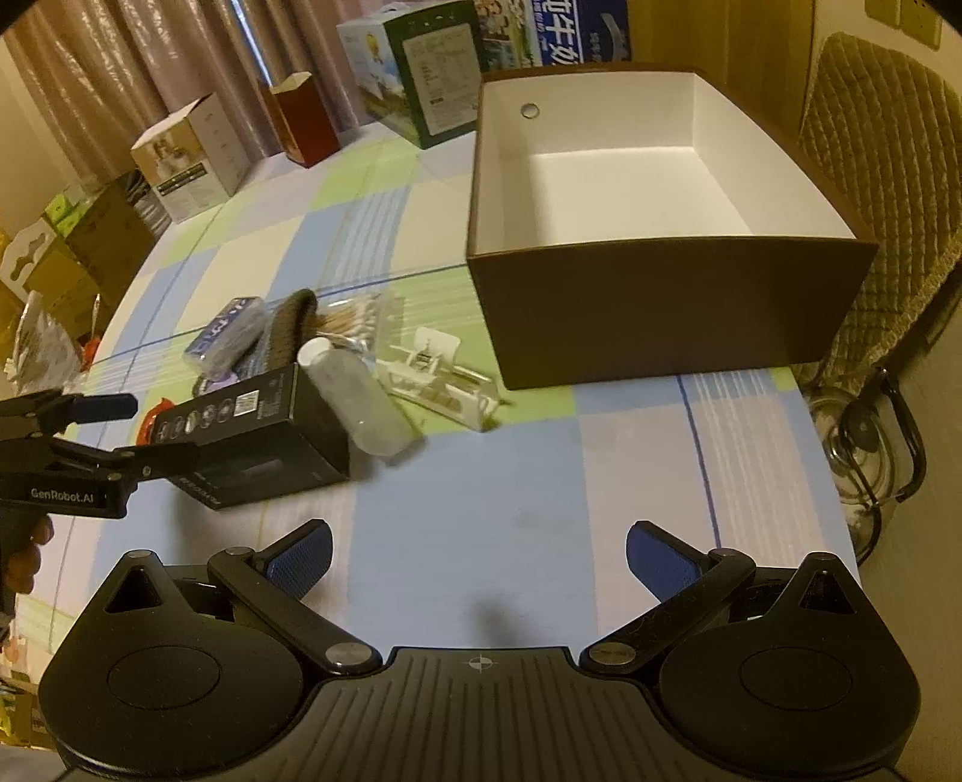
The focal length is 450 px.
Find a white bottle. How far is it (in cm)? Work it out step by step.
Location: (362, 405)
Edges: (334, 411), (375, 380)
Size in pixels = √((375 − 334)² + (411 − 380)²) = 51 px
True size ≈ 3.5 cm
Depth = focal length × true size / size in pixels = 450 × 3.5 / 51 = 30.9 cm
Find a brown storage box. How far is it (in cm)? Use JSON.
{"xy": [659, 161], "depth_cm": 42.4}
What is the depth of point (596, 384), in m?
0.296
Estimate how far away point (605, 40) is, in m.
0.401
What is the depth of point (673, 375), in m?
0.285
